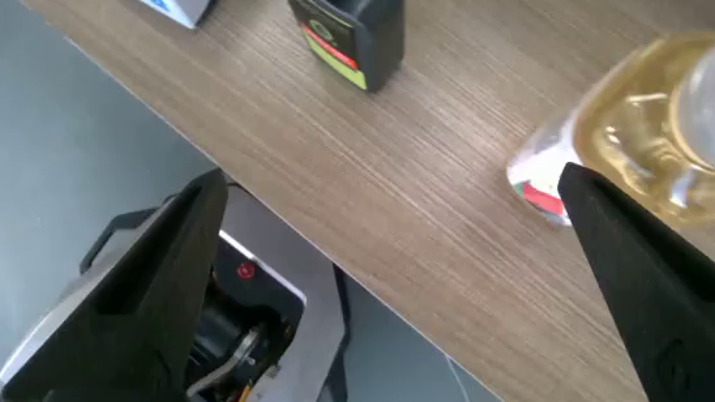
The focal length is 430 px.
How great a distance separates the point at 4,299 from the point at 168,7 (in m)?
1.262

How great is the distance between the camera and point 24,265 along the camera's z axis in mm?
1145

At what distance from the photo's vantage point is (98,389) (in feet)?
0.206

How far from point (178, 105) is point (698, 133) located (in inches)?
11.84

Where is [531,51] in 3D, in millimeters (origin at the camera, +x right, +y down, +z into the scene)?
(118, -101, 287)

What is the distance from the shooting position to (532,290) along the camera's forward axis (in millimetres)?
276

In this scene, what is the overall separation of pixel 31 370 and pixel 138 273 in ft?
0.079

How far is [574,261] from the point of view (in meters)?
0.275

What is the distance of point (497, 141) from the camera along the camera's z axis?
285mm

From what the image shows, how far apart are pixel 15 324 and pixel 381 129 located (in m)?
1.325

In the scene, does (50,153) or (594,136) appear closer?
(594,136)

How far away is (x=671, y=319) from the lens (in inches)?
3.07

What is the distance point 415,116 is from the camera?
292 mm

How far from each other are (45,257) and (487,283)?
126.8 cm

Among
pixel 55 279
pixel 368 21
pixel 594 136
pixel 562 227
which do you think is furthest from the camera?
pixel 55 279

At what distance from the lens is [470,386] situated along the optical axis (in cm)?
96.7

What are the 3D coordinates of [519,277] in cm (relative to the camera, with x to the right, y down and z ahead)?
(10.6, 5.0, 27.8)

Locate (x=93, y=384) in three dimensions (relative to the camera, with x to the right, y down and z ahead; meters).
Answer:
(-0.040, 0.028, 0.064)

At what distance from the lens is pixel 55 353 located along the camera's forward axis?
68 mm

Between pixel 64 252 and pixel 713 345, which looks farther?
pixel 64 252

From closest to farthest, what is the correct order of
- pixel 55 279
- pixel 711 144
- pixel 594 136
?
pixel 711 144
pixel 594 136
pixel 55 279

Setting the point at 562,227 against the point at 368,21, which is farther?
the point at 562,227

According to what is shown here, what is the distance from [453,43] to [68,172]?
3.905ft
